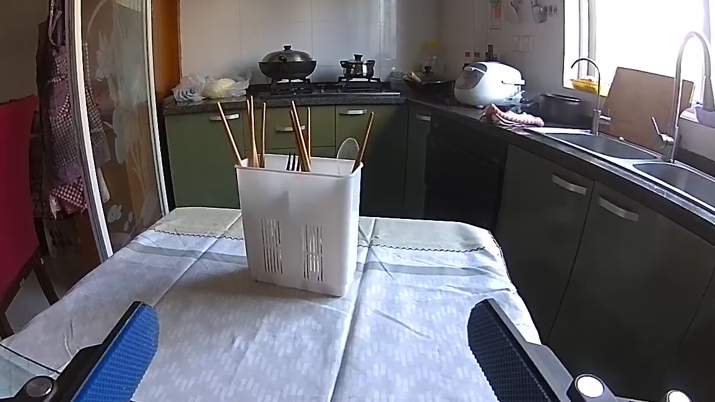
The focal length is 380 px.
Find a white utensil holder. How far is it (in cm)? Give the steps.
Pixel: (299, 219)
Edges: (242, 221), (357, 228)
Apparent size = sqrt((357 - 242)^2 + (228 - 221)^2) = 115 px
True size: about 14.2 cm
Depth = focal length * true size / apparent size = 380 * 14.2 / 115 = 46.9 cm
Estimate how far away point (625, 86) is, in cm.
103.4
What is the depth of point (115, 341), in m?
0.086
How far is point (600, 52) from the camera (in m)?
1.255
